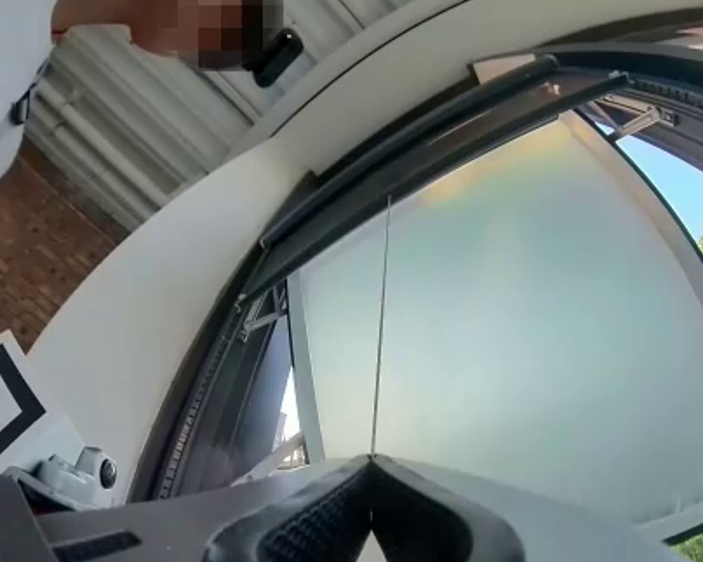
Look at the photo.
[request] For this image, determine the depth of the surface at (321, 381). Report lengths in mm.
[reply] around 581 mm
[request] How far is the surface at (321, 381) from the surface at (562, 235) (mm)?
[reply] around 584 mm
[request] Is the surface at (418, 448) or the surface at (324, 404) the nearer one?
[reply] the surface at (418, 448)
[request] From this vantage point, how far off is the surface at (562, 235) (mm)?
[reply] around 390 mm
[request] Which lies at a shorter distance from the camera: the surface at (470, 374) or the surface at (171, 181)?
[reply] the surface at (470, 374)
[request] What's the distance to the surface at (401, 418) from the camera position (mm)?
[reply] around 441 mm
[request] Tell me the distance between the surface at (171, 181) and the surface at (418, 448). Report lengths in mm.
[reply] around 2222 mm
